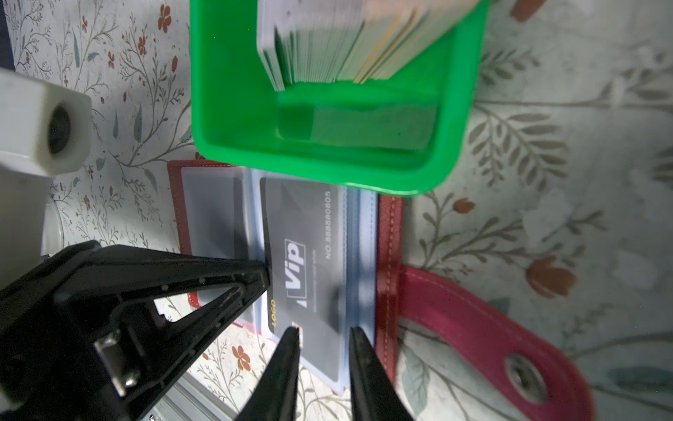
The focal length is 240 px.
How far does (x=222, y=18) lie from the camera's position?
0.292 ft

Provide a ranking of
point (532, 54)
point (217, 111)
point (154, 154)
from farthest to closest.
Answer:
point (154, 154), point (217, 111), point (532, 54)

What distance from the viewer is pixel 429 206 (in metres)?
0.092

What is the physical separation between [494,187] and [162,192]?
8.85 inches

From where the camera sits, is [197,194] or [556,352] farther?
[197,194]

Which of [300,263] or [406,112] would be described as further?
[300,263]

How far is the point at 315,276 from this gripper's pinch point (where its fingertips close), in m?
0.026

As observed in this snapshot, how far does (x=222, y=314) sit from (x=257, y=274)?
0.080 ft

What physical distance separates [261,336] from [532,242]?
0.151 metres

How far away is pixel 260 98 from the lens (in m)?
0.110

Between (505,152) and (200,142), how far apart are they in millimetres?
110

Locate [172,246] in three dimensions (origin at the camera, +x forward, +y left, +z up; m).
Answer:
(0.198, 0.128, -0.032)

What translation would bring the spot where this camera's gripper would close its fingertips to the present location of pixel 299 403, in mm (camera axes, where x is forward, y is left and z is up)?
(50, 15, -64)

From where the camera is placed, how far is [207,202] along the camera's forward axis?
147 mm

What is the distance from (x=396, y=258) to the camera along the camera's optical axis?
0.097m

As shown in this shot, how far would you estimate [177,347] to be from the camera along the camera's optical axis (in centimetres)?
11.8

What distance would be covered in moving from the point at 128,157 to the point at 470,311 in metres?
0.282

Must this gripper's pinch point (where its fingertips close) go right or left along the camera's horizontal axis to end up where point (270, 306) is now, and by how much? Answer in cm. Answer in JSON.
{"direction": "left", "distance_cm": 3.0}

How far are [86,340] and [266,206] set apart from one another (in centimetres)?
8.2

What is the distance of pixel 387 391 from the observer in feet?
0.204

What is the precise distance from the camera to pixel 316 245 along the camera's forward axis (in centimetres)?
10.8

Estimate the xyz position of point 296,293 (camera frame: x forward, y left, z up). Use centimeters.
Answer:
(12.0, 1.5, -4.2)

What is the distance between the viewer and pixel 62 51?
268 mm

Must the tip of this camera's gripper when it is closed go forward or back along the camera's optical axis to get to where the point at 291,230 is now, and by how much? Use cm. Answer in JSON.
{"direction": "forward", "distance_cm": 2.1}

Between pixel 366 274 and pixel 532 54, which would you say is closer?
pixel 532 54

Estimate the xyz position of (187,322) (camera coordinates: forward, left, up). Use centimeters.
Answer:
(12.9, 7.5, -6.0)

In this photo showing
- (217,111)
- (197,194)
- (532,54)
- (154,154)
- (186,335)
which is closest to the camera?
(532,54)
